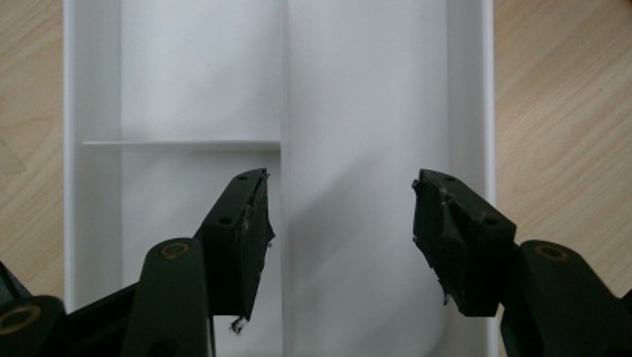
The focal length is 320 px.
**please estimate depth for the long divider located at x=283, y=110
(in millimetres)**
148 mm.

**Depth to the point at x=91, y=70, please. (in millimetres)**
130 mm.

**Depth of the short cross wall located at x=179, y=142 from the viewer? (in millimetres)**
135 mm.

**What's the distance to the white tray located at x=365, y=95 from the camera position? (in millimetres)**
149 mm.

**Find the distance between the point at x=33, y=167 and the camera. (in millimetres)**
145 mm.

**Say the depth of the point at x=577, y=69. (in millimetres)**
150 mm.

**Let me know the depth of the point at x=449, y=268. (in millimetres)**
80 mm.

